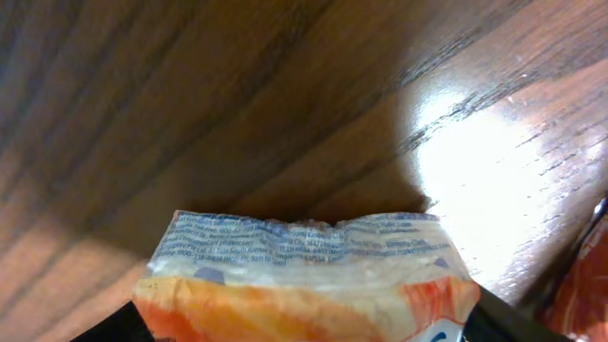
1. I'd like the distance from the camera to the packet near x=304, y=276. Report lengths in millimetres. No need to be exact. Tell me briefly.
It's 63 millimetres away.
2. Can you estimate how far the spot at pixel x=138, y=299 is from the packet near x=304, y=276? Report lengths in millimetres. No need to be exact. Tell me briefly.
It comes to 33 millimetres.
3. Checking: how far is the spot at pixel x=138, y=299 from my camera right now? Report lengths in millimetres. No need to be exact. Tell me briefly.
59 millimetres from the camera.
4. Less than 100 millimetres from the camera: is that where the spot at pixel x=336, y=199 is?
yes
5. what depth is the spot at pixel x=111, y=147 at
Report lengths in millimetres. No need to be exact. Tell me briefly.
Somewhere near 69 millimetres.
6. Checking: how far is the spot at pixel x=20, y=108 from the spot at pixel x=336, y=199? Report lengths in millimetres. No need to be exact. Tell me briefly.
Roughly 72 millimetres.
